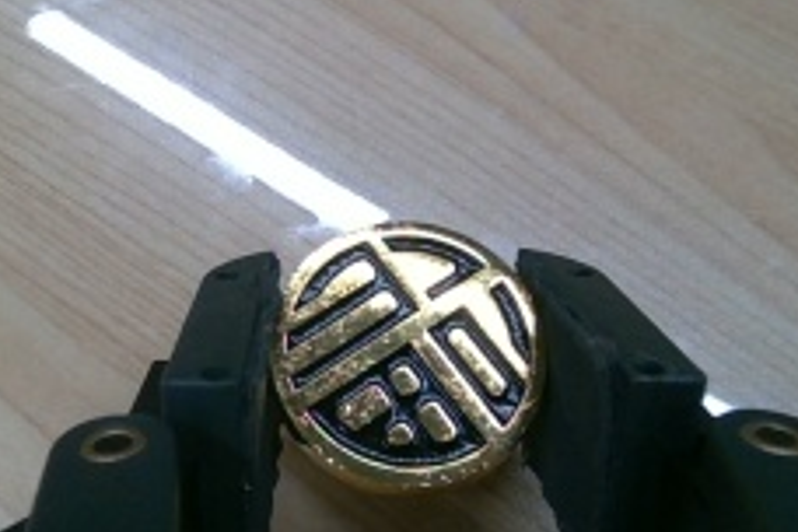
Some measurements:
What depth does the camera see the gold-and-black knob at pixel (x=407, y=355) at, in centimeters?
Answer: 9 centimeters
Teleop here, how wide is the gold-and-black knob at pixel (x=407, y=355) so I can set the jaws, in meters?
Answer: 0.03 meters
